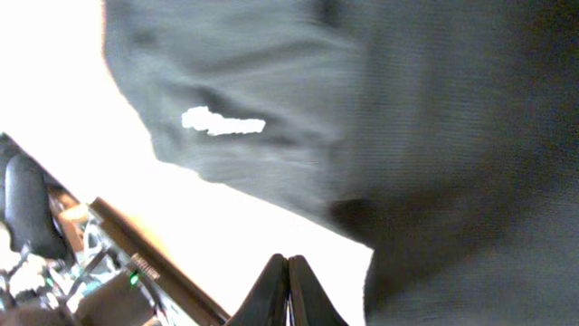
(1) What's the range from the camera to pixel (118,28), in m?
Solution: Roughly 0.206 meters from the viewpoint.
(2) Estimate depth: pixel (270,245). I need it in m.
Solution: Looks like 0.198 meters.
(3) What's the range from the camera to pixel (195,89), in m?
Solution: Its depth is about 0.180 meters.
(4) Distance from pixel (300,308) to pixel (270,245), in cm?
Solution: Looks like 14.2 centimeters.
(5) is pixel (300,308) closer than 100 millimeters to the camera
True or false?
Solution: true
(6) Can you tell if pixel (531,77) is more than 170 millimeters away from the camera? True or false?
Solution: false
